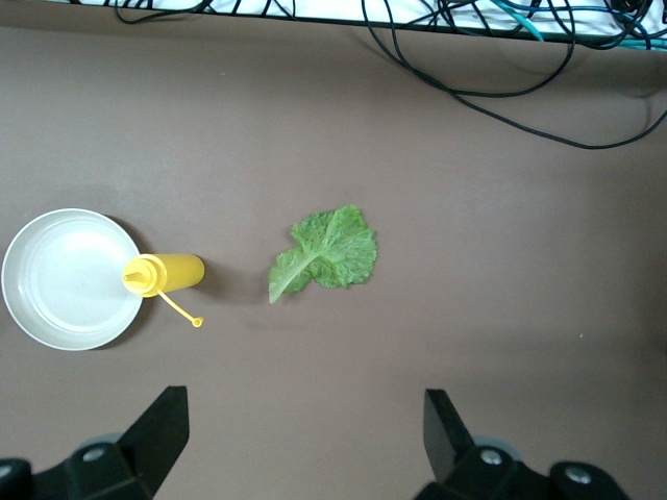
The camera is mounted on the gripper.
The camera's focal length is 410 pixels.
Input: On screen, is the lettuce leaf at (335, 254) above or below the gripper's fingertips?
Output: Above.
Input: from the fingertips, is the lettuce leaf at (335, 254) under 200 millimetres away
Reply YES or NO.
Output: NO.
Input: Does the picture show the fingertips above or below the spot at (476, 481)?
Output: Above.
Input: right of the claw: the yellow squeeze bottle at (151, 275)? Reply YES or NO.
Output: NO.
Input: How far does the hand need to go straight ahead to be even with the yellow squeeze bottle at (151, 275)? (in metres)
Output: 0.270 metres.
